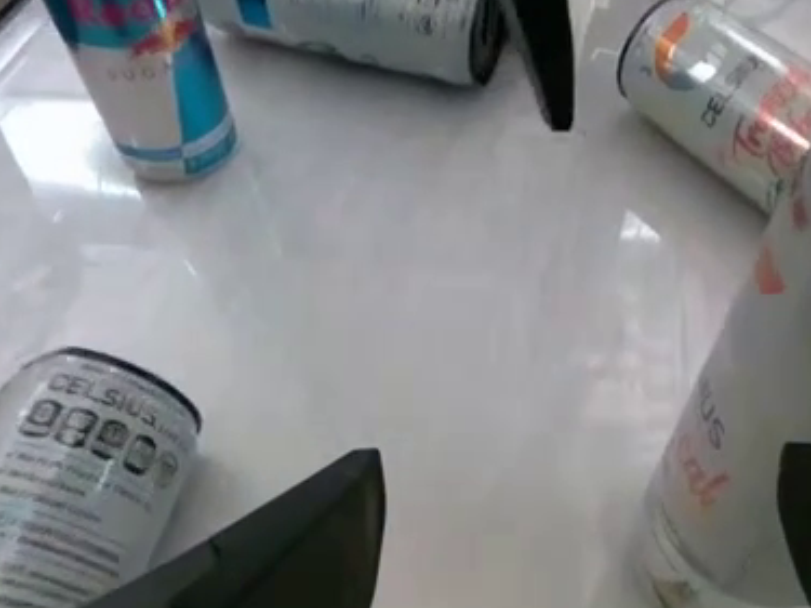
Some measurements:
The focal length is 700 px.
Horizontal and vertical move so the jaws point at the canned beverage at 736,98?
Slide 3.2 inches right and 2.3 inches up.
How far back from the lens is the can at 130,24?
10.1 inches from the camera.
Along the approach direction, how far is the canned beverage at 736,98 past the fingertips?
I'd say 8.4 inches.
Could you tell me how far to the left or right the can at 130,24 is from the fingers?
From here, 6.0 inches left.
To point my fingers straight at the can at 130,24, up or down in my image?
That's a move up.
